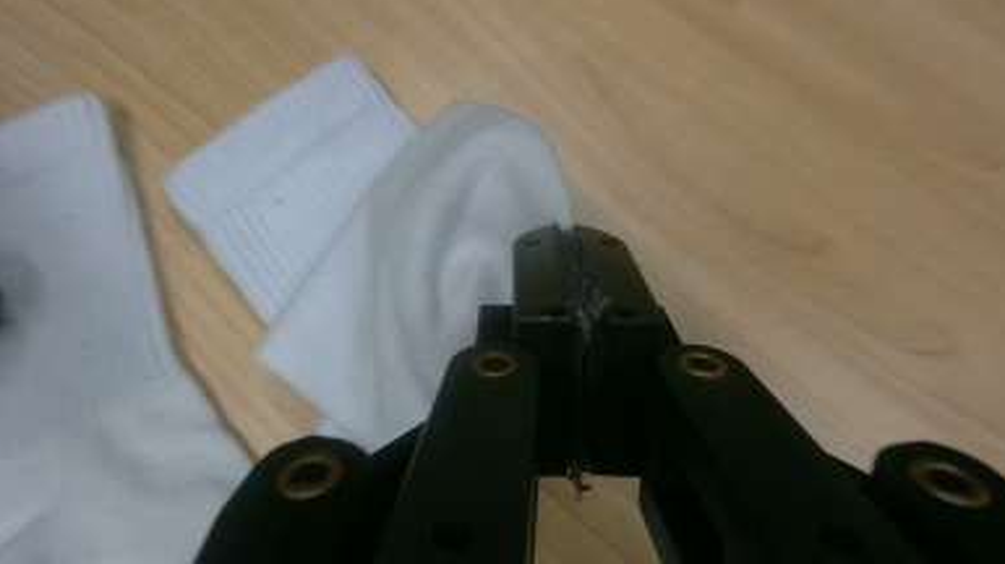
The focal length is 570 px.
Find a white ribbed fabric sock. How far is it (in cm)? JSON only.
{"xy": [267, 186], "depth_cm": 17.1}
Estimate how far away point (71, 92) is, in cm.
18.2
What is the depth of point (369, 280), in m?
0.150
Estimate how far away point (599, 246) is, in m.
0.098
